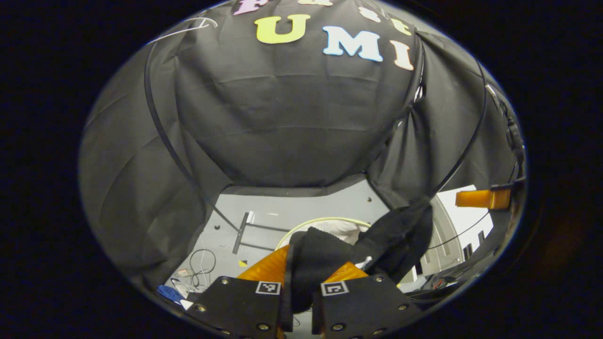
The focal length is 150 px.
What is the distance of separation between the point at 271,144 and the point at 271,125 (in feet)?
0.48

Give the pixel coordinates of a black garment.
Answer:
[325,254]

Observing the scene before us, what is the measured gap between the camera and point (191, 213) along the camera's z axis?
2.690ft

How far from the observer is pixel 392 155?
927mm

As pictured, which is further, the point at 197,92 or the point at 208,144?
the point at 208,144

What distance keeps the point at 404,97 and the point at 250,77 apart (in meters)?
0.91

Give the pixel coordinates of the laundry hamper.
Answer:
[330, 220]

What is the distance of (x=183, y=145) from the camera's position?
74.0 centimetres

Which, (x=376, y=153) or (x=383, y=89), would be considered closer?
(x=383, y=89)

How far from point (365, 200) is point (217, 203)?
1.18 meters

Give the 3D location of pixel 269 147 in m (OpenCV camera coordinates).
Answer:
(-0.203, -0.170, 0.931)

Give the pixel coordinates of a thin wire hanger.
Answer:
(188, 27)

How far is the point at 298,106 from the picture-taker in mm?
769

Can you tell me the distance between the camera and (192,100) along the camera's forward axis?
64.3cm

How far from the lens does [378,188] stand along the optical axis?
1.05m

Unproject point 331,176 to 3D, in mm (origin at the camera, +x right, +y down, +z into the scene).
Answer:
(237, 45, 1139)

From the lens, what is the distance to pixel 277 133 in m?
0.87

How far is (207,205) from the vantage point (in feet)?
3.17

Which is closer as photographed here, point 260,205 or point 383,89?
point 383,89

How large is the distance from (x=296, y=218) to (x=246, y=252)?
1.451 feet
